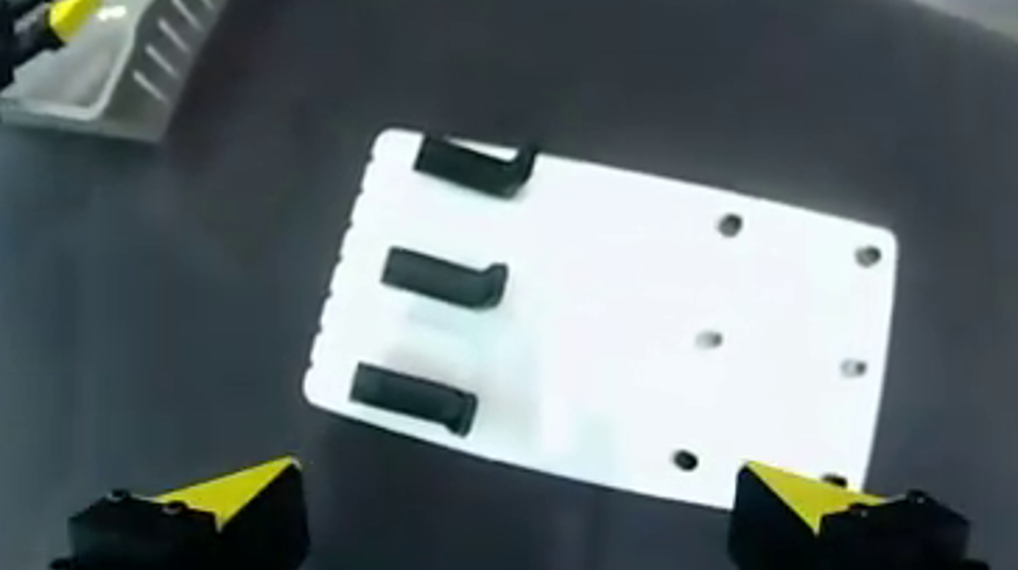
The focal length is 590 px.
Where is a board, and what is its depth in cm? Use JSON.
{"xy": [639, 325], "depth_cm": 28.9}
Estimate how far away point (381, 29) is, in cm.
34.5
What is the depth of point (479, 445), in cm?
28.2
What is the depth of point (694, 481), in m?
0.27
